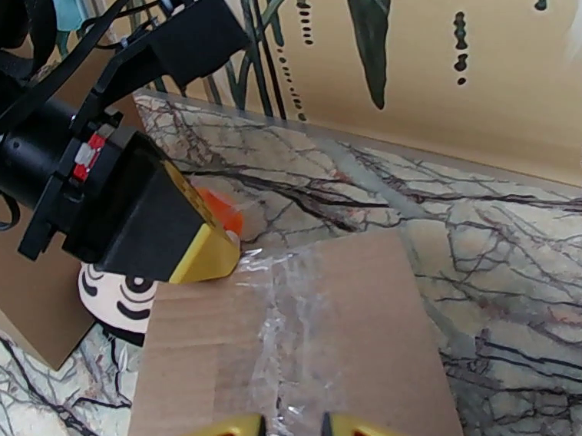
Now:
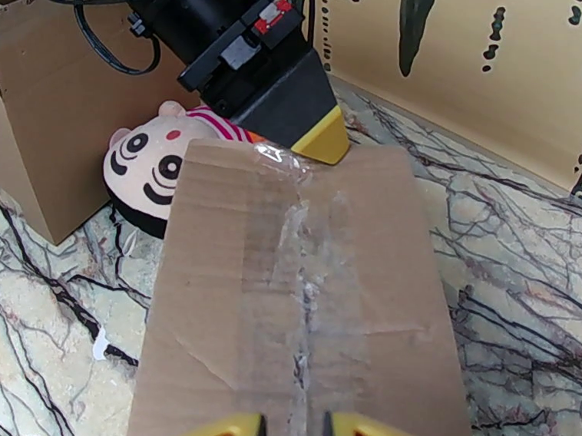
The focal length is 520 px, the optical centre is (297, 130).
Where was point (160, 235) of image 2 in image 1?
[149, 346]
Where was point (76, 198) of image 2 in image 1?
[64, 321]
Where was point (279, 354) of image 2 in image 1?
out of view
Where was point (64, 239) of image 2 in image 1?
[63, 363]
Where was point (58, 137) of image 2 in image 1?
[24, 270]
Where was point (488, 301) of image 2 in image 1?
[509, 341]
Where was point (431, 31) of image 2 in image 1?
[394, 55]
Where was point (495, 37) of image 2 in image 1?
[462, 45]
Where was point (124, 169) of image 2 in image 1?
[94, 289]
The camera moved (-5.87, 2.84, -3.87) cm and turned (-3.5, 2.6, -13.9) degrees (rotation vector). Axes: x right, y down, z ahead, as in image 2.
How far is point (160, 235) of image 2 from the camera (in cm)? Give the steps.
Same point in image 1: (149, 346)
Lens distortion: too large to triangulate
Depth by eye: about 42.9 cm
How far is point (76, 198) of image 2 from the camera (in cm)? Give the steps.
Same point in image 1: (64, 321)
Lens distortion: too large to triangulate
Depth by eye: about 43.7 cm
